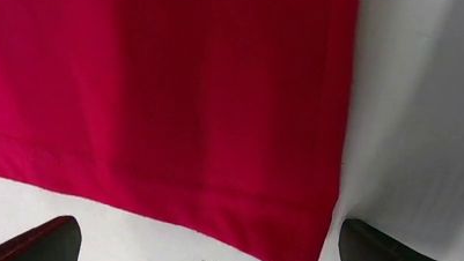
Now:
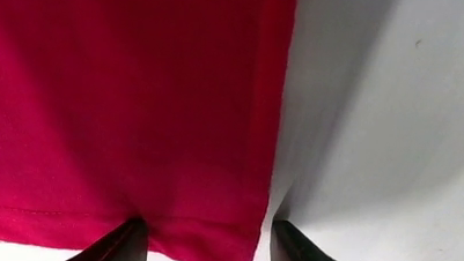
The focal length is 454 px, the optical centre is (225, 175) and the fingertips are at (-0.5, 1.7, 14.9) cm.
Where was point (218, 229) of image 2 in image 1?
[274, 206]
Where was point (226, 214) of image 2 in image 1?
[283, 189]
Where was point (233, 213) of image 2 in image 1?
[294, 188]
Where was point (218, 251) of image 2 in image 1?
[276, 233]
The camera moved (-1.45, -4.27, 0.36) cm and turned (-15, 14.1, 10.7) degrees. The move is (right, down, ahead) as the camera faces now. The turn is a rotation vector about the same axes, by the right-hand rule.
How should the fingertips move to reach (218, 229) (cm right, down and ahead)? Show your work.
Match in image 1: (274, 206)
Lens distortion: small
Without the rotation = (274, 206) rotated by (15, -14.1, -10.7) degrees = (155, 87)
Parallax in y = 87 − 229 = -142 px
Pixels from centre = 87 − 175 = -88 px
Depth = (focal length × move down − pixels from centre × move ahead) ÷ parallax = (454 × (-4.27) − (-88) × 0.36) ÷ (-142) = (-1938.58 − (-31.68)) ÷ (-142) = -1906.9 ÷ (-142) = 13.4 cm
Right of the camera = (x − centre x) × depth ÷ focal length = (218 − 225) × 13.4 ÷ 454 = -0.2 cm
Down from the camera = (y − centre y) × depth ÷ focal length = (229 − 175) × 13.4 ÷ 454 = 1.6 cm
From the fingertips = (right, down, depth) − fingertips = (-0.2, 1.6, 13.4) − (-0.5, 1.7, 14.9) = (0.3, -0.1, -1.5) cm
If I closed now, would that point be between the fingertips? maybe
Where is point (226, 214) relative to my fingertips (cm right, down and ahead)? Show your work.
Match in image 1: (283, 189)
Lens distortion: small
Without the rotation = (283, 189) rotated by (15, -14.1, -10.7) degrees = (161, 68)
Parallax in y = 68 − 214 = -146 px
Pixels from centre = 68 − 175 = -107 px
Depth = (focal length × move down − pixels from centre × move ahead) ÷ parallax = (454 × (-4.27) − (-107) × 0.36) ÷ (-146) = (-1938.58 − (-38.52)) ÷ (-146) = -1900.06 ÷ (-146) = 13.0 cm
Right of the camera = (x − centre x) × depth ÷ focal length = (226 − 225) × 13.0 ÷ 454 = 0.0 cm
Down from the camera = (y − centre y) × depth ÷ focal length = (214 − 175) × 13.0 ÷ 454 = 1.1 cm
From the fingertips = (right, down, depth) − fingertips = (0.0, 1.1, 13.0) − (-0.5, 1.7, 14.9) = (0.5, -0.6, -1.9) cm
If I closed now, would that point be between the fingertips? no
